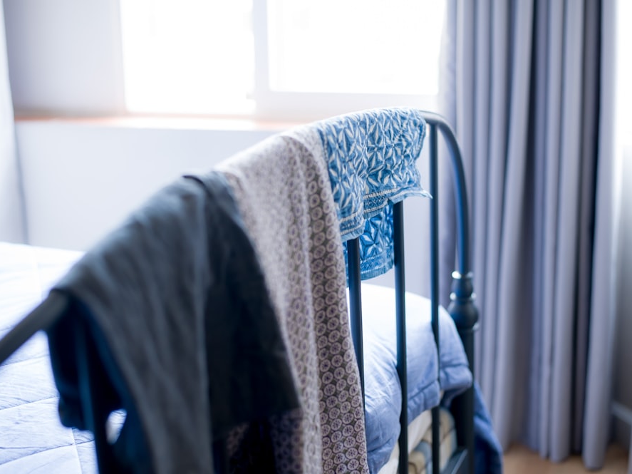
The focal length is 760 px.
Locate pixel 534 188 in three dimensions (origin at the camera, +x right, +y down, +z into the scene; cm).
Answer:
(56, -12, 196)

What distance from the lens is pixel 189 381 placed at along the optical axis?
1.95 feet

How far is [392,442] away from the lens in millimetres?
1102

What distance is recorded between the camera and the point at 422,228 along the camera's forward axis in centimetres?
215

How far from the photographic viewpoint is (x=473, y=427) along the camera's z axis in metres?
1.44

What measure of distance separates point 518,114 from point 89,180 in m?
1.41

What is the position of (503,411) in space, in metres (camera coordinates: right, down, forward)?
(0.51, 0.48, 2.08)

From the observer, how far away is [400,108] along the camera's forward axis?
1.11m

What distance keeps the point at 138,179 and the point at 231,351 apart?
1853 millimetres

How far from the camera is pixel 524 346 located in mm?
2090

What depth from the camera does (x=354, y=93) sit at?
226 cm

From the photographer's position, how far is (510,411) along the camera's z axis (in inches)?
82.3

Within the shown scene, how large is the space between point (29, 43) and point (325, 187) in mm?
2144

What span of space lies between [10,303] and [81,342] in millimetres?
951

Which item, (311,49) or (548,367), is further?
(311,49)

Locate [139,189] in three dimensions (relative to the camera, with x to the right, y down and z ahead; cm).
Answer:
(-57, -15, 245)

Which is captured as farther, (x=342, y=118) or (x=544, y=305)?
(x=544, y=305)

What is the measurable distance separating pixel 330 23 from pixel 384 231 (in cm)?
137

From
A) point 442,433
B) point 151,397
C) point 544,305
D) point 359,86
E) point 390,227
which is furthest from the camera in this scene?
point 359,86

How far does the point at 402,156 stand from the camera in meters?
1.09

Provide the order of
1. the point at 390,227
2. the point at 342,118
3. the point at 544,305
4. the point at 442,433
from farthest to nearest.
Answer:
the point at 544,305 > the point at 442,433 > the point at 390,227 > the point at 342,118

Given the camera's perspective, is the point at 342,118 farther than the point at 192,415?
Yes

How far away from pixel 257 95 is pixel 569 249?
1.09 meters
